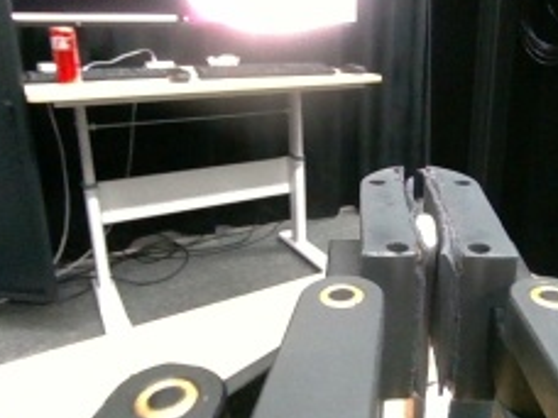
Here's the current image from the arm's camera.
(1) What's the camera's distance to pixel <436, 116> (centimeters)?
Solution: 147.1 cm
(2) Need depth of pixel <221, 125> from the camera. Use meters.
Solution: 2.128 m
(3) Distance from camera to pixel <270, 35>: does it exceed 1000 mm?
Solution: yes
